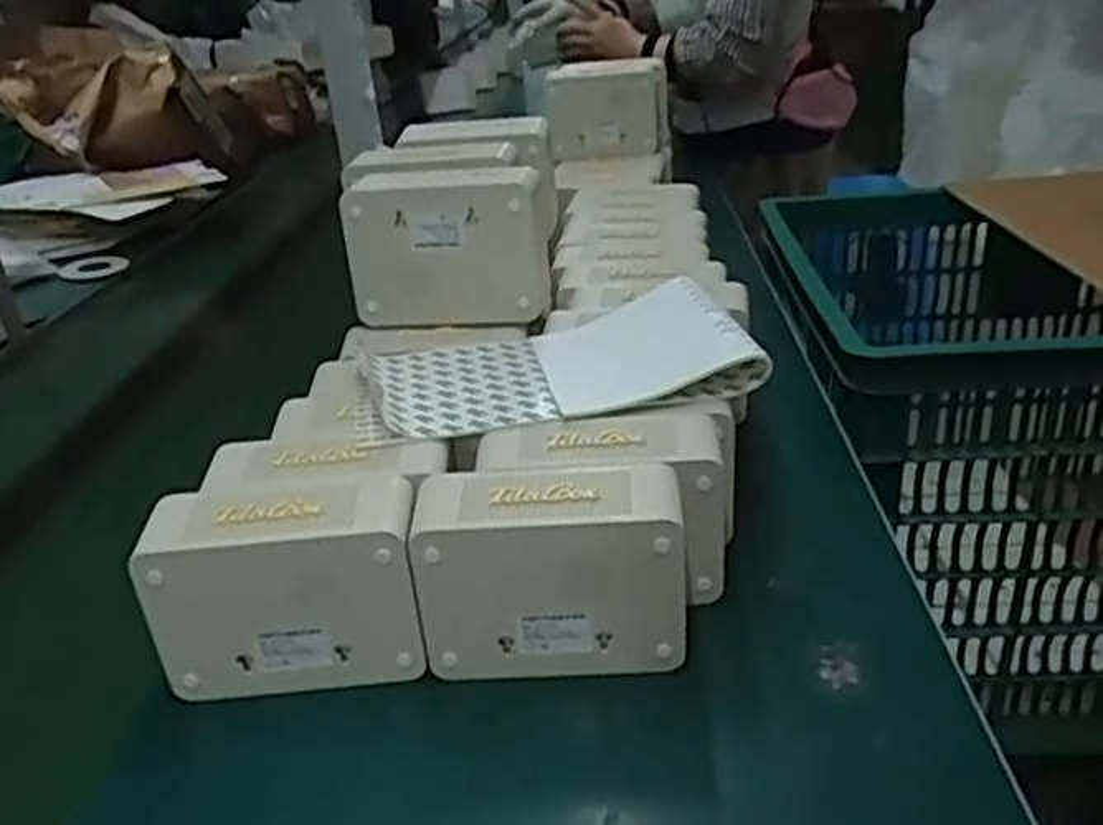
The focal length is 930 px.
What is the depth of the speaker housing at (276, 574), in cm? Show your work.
Opposite edges: (133, 587), (414, 589)
Physical size: about 15.6 cm
Size in the image = sqrt((414 - 133)^2 + (589 - 587)^2) = 281 px
Depth = focal length * physical size / size in the image = 930 * 15.6 / 281 = 51.6 cm
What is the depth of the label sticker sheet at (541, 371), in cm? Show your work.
Opposite edges: (359, 423), (771, 361)
Physical size: about 27.6 cm
Size in the image = sqrt((771 - 359)^2 + (423 - 361)^2) = 417 px
Depth = focal length * physical size / size in the image = 930 * 27.6 / 417 = 61.6 cm
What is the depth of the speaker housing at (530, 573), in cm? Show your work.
Opposite edges: (410, 571), (686, 571)
Physical size: about 15.2 cm
Size in the image = 686 - 410 = 276 px
Depth = focal length * physical size / size in the image = 930 * 15.2 / 276 = 51.2 cm
